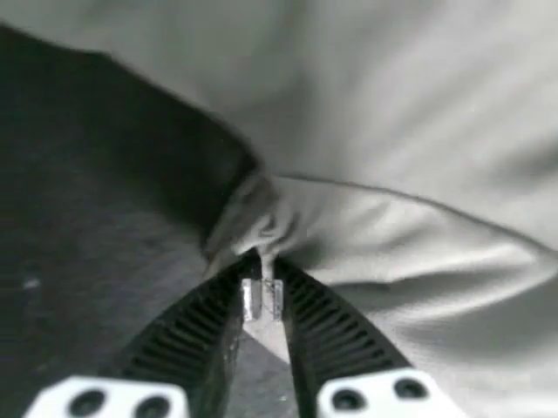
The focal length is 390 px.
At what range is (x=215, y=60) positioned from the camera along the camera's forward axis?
0.419 feet

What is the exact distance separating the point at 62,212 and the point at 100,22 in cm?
6.6

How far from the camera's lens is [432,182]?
133 millimetres

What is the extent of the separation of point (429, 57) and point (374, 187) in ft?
0.142

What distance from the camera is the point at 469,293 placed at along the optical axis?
5.57 inches

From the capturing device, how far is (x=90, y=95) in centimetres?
13.2

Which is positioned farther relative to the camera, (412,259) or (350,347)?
(412,259)

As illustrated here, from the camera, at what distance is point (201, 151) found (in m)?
0.138

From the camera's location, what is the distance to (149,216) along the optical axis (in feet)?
0.467

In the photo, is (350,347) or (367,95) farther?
(367,95)

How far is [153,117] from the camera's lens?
13.4 centimetres

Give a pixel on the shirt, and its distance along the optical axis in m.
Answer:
[392,130], 0.128 m

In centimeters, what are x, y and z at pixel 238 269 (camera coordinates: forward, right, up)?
(12.2, -1.1, -2.0)

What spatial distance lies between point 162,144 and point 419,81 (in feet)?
0.284

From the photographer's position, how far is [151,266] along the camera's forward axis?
5.80 inches

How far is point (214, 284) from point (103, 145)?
64 millimetres

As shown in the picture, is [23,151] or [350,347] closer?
[350,347]

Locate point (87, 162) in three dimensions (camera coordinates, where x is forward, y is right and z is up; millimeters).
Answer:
(137, -64, 14)
